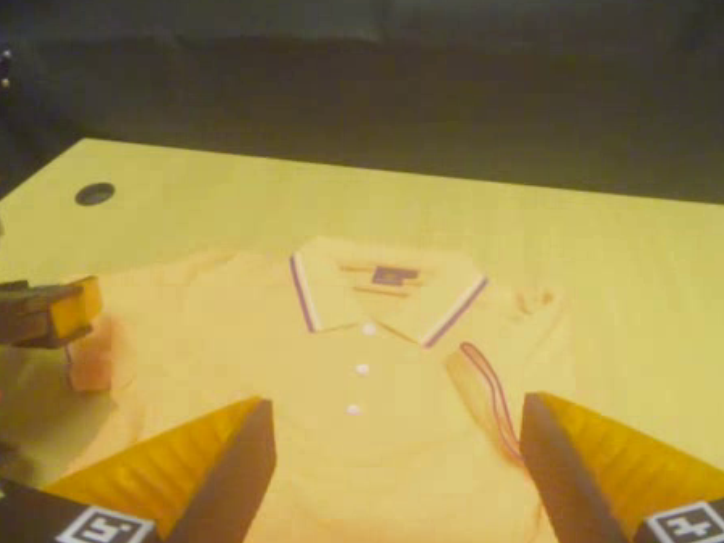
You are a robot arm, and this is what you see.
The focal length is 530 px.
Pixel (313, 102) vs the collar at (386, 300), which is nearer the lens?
The collar at (386, 300)
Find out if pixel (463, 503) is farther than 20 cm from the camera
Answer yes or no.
Yes
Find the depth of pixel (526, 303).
Roughly 45 cm
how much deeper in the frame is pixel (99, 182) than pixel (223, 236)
Roughly 8 cm
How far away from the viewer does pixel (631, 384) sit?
Roughly 38 cm
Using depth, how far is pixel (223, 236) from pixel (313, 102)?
Roughly 22 cm
